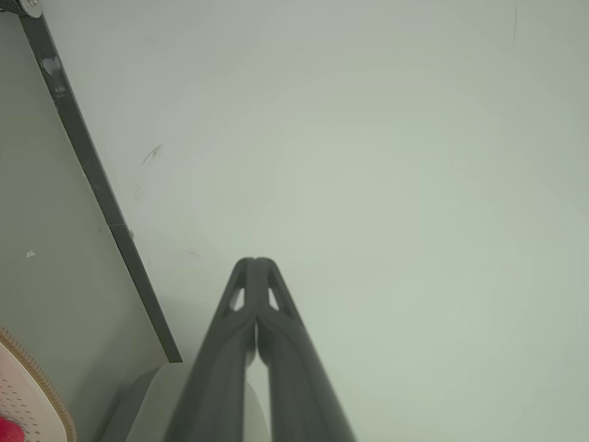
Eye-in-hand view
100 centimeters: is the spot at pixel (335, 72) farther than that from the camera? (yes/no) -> No.
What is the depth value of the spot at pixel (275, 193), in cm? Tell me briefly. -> Looks like 70.6 centimeters.
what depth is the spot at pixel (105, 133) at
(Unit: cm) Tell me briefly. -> Around 64.0 centimeters.
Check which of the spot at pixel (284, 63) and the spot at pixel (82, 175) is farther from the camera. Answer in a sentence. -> It's the spot at pixel (82, 175).
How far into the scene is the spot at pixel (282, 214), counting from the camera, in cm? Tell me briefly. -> Roughly 70.6 centimeters from the viewpoint.
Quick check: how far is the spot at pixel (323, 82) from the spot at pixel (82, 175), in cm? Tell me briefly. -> 56.9 centimeters
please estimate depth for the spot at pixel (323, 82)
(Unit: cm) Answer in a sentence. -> It's roughly 58.0 centimeters from the lens.
